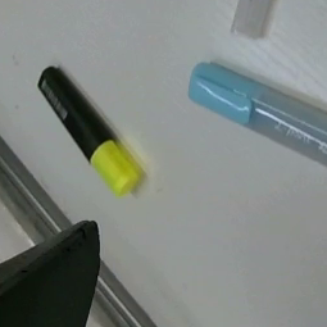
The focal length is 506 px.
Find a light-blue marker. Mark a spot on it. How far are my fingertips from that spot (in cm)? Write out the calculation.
Where the fingertips would meet: at (219, 234), depth ~ 14.9 cm
Light-blue marker: at (312, 135), depth ~ 24.5 cm
Ahead = object depth - fingertip depth = 24.5 - 14.9 = 9.6 cm
Right of the fingertips ~ 4.1 cm
Down from the fingertips ~ -3.6 cm
Distance = sqrt(ahead**2 + right**2 + down**2) = sqrt(9.6**2 + 4.1**2 + (-3.6)**2) = 11.0 cm
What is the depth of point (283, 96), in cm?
25.6
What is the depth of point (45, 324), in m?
0.11
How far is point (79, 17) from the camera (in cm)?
33.0
